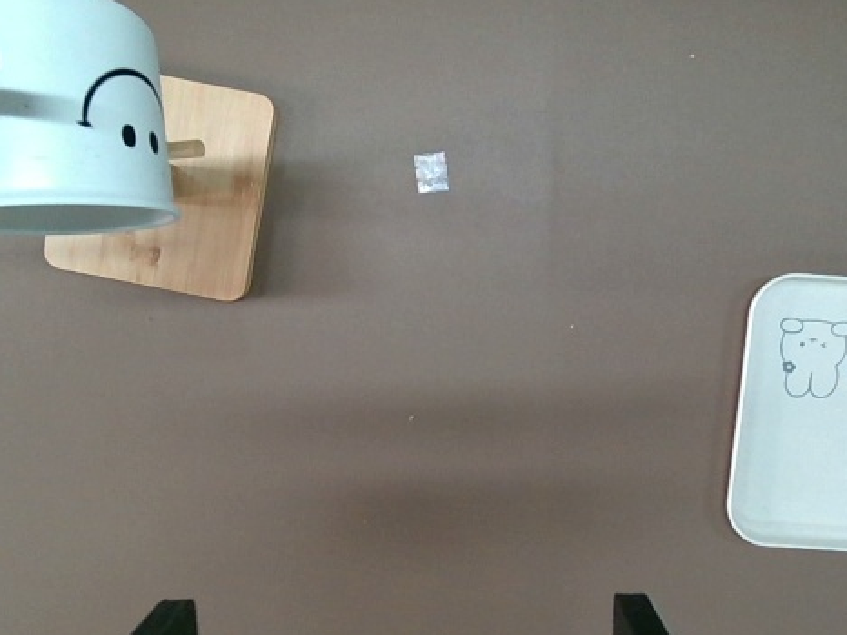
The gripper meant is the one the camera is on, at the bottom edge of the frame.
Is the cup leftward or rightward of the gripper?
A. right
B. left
B
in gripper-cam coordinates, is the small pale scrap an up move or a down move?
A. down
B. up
B
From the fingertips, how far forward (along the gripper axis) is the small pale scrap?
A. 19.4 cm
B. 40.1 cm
B
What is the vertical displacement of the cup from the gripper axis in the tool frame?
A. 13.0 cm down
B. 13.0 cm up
B
